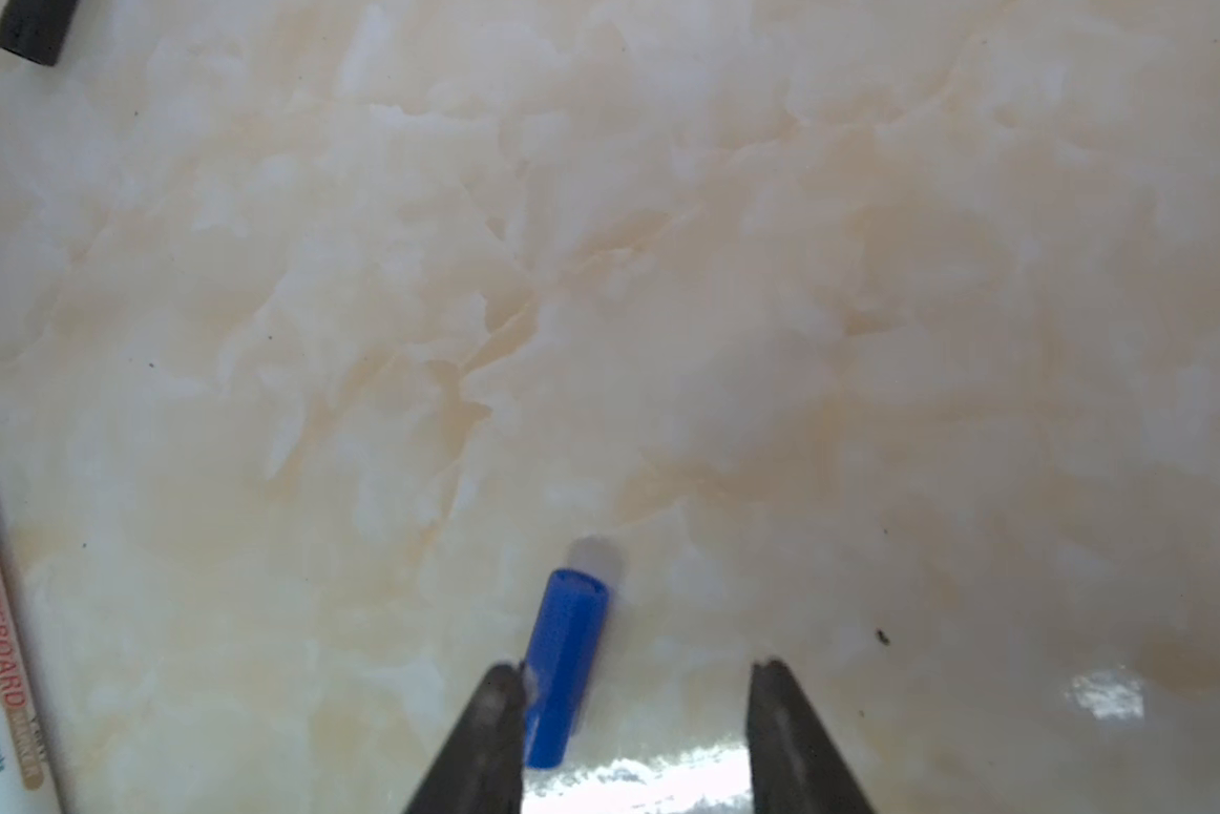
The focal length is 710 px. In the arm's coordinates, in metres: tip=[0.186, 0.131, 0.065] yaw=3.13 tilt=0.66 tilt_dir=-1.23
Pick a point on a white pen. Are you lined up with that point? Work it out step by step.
White pen: pixel (19, 809)
Spot straight below the gripper: (696, 597)
Offset right in the image ≈ -0.164 m
Offset up in the image ≈ -0.051 m
Image right, in the arm's axes = (cos(yaw), sin(yaw)) = (cos(3.13), sin(3.13)) = (-1.000, 0.012)
Image up, in the arm's axes = (-sin(yaw), cos(yaw)) = (-0.012, -1.000)
Move = offset right * image right + offset up * image up = -0.164 * (-1.000, 0.012) + (-0.051) * (-0.012, -1.000) = (0.165, 0.049) m
New position = tip + move = (0.186, 0.131) + (0.165, 0.049) = (0.351, 0.180) m
Length of the move = sqrt(0.165^2 + 0.049^2) = 0.172 m
Lined up (within 0.02 m)? 0.172 >= 0.02, so no
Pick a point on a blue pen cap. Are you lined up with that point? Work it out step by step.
Blue pen cap: pixel (579, 595)
Spot straight below the gripper: (696, 597)
Offset right in the image ≈ -0.023 m
Offset up in the image ≈ 0.002 m
Image right, in the arm's axes = (cos(yaw), sin(yaw)) = (cos(3.13), sin(3.13)) = (-1.000, 0.012)
Image up, in the arm's axes = (-sin(yaw), cos(yaw)) = (-0.012, -1.000)
Move = offset right * image right + offset up * image up = -0.023 * (-1.000, 0.012) + 0.002 * (-0.012, -1.000) = (0.023, -0.002) m
New position = tip + move = (0.186, 0.131) + (0.023, -0.002) = (0.209, 0.129) m
Length of the move = sqrt(0.023^2 + (-0.002)^2) = 0.023 m
Lined up (within 0.02 m)? 0.023 >= 0.02, so no
